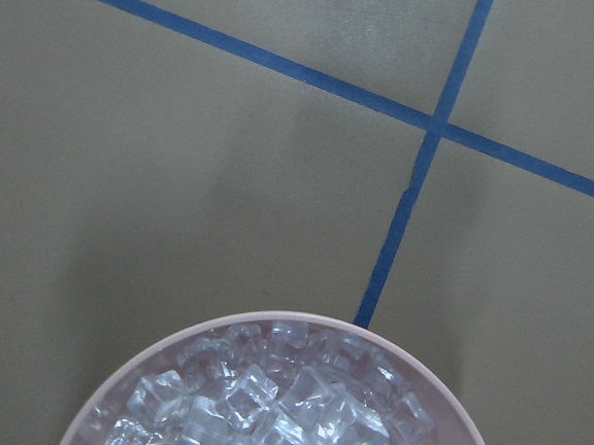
| the ice at [159, 401] est. width | 3 cm |
| true distance the ice at [159, 401] to the pink bowl at [93, 423] | 4 cm |
